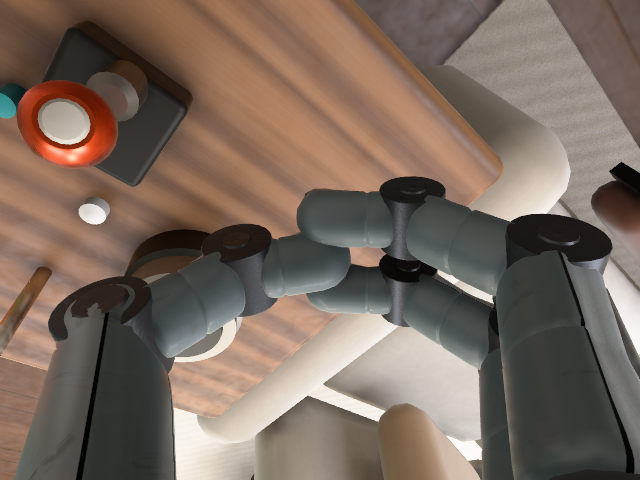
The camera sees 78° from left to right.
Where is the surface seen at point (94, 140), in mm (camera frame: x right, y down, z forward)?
(-103, -46, 180)

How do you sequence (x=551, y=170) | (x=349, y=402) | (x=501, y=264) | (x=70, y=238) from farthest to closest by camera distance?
(x=349, y=402) → (x=551, y=170) → (x=70, y=238) → (x=501, y=264)

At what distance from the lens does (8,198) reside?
0.404m

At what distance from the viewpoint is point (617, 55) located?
1.183 metres

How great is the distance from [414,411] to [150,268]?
74.1 cm

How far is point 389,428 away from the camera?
893 mm

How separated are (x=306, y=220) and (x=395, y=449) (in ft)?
2.930

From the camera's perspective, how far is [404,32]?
107.4cm

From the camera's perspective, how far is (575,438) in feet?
0.137

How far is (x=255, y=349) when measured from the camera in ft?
1.959

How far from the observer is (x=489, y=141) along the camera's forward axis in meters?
0.579

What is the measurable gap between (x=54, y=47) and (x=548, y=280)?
0.407 meters

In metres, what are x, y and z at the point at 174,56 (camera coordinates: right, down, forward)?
(-0.127, -0.160, 0.343)

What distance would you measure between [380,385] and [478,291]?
1.260 feet

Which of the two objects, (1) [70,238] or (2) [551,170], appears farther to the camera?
(2) [551,170]

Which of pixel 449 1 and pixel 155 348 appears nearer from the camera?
pixel 155 348

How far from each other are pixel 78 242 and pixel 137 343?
442 mm

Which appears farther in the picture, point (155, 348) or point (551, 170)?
point (551, 170)

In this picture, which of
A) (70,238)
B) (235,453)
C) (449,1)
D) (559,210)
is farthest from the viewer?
(235,453)

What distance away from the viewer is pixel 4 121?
1.177 feet

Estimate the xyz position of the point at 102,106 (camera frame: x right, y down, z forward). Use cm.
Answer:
(-10.1, -6.2, 18.2)

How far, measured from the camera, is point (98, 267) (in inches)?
18.51

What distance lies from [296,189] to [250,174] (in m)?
0.053
